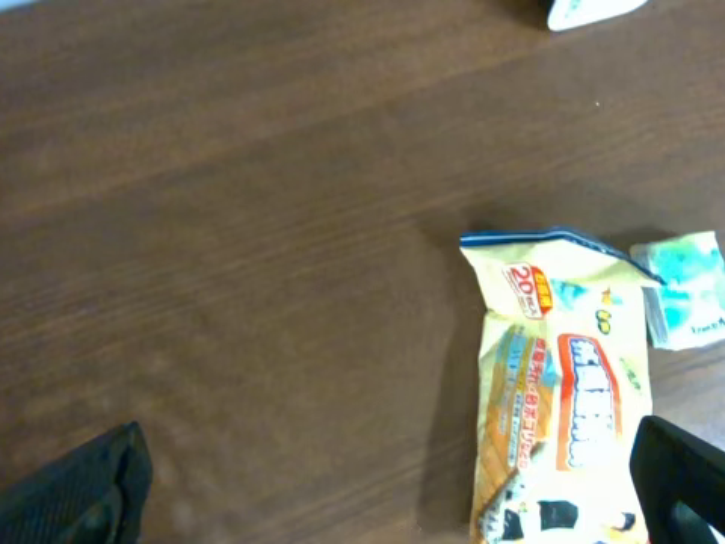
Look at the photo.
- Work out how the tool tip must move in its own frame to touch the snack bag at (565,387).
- Right 103 mm; down 120 mm; forward 165 mm
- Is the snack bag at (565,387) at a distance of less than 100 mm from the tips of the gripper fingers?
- No
